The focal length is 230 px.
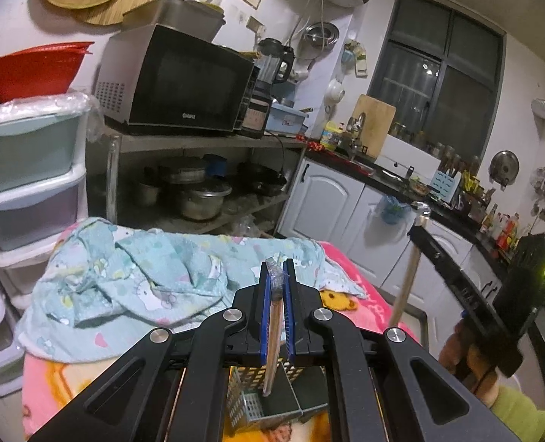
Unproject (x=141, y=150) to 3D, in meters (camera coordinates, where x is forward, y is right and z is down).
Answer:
(0.484, -0.315, -0.169)

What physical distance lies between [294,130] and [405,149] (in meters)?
0.956

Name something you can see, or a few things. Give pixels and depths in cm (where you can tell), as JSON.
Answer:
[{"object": "perforated grey utensil caddy", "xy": [252, 404]}, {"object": "microwave", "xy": [182, 83], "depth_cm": 49.8}, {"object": "metal shelf rack", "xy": [191, 141], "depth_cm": 61.4}, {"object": "wooden chopstick", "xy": [272, 337]}, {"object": "rumpled pale-blue printed cloth", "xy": [151, 272], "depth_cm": 37.6}]

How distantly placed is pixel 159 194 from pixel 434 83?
7.237ft

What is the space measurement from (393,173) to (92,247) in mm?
1888

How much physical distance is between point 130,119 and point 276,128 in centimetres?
81.1

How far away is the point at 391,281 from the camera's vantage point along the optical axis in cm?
137.3

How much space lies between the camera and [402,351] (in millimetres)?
55

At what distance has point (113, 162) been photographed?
0.427 m

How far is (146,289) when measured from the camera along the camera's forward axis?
35.7cm

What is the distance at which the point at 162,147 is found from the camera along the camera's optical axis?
0.536 metres

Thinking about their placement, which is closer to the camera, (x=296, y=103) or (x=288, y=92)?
(x=288, y=92)

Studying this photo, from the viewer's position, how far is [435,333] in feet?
3.398

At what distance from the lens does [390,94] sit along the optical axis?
5.379 ft

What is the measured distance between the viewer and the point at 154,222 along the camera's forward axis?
0.776 meters

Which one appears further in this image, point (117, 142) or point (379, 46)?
point (379, 46)

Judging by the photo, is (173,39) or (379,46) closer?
(173,39)

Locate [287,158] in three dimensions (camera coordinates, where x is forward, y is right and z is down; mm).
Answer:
(1469, 95, -403)
